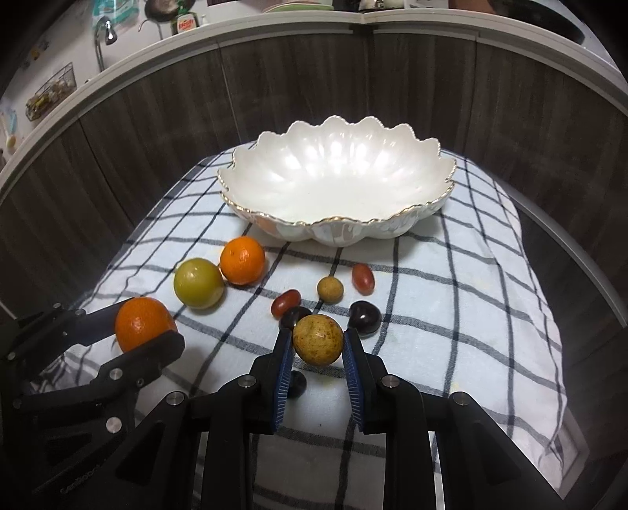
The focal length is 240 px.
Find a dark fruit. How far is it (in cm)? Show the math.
Location: (365, 316)
Endpoints: (363, 334), (366, 301)
Apparent size = √((366 - 363)² + (334 - 301)²) = 33 px
Real size ≈ 2.6 cm
Distance from the camera = focal length × real size / apparent size = 240 × 2.6 / 33 = 18.9 cm
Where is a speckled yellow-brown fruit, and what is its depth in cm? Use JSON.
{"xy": [317, 335], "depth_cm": 11.0}
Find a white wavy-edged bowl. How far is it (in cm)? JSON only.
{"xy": [336, 183], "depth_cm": 32.6}
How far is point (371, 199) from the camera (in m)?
0.294
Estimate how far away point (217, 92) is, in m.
0.453
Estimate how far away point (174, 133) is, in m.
0.468
